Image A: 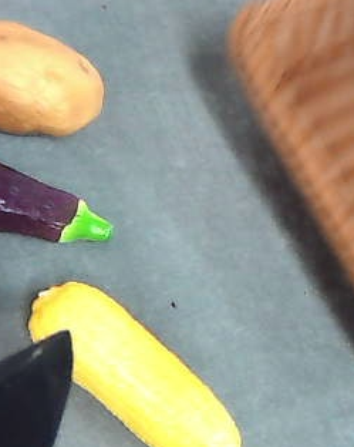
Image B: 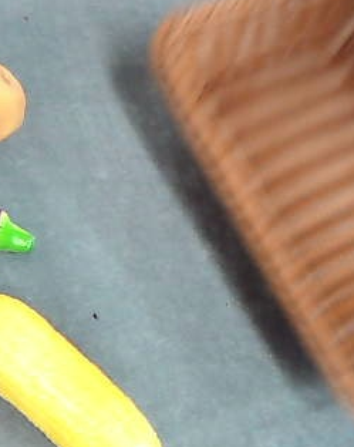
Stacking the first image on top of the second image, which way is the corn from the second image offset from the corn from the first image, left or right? Left.
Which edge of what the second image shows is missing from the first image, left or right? Right.
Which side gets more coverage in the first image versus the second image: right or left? Left.
